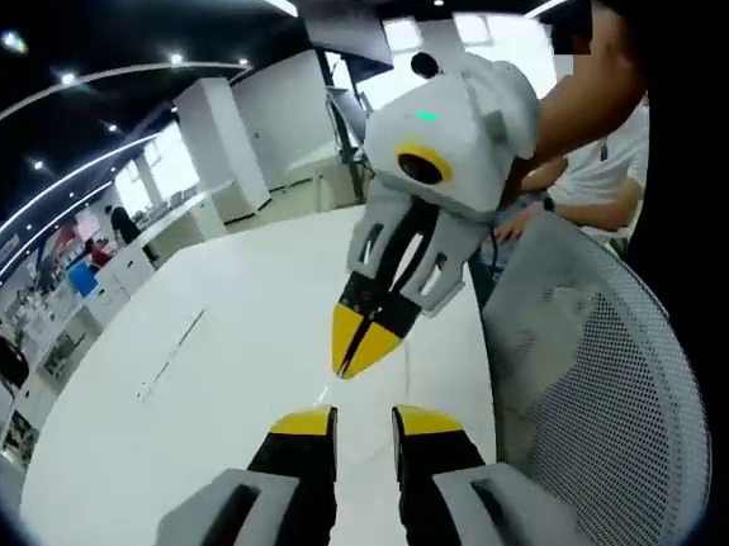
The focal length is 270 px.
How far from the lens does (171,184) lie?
3.922 meters

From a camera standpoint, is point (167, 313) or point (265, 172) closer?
point (167, 313)

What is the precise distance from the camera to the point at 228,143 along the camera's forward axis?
10.504 ft

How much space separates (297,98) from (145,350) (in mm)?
4218

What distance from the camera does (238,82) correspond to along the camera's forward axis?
10.880 ft

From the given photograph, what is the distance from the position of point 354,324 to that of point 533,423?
213 mm

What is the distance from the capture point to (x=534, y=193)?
89.4cm

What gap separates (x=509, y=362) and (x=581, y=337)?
0.111m

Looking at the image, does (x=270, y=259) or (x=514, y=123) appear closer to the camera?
(x=514, y=123)

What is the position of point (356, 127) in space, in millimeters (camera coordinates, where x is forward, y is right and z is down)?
(798, -23, -481)

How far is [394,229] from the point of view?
167 millimetres

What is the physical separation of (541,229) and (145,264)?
268.7cm

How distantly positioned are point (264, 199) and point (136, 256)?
2.379m

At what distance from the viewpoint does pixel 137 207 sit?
12.291ft

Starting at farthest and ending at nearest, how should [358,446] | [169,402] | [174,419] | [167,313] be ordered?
[167,313], [169,402], [174,419], [358,446]

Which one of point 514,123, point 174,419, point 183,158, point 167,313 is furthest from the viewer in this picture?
point 183,158

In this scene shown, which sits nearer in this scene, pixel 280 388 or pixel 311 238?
pixel 280 388

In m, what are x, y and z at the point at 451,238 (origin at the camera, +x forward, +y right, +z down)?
(0.158, 0.053, -0.021)

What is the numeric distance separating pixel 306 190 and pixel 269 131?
1287mm

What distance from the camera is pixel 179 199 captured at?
3.521 m

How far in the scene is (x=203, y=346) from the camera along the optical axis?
17.54 inches

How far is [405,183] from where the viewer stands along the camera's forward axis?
0.459 feet

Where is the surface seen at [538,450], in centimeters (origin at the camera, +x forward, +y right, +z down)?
(17.4, 16.7, 16.6)
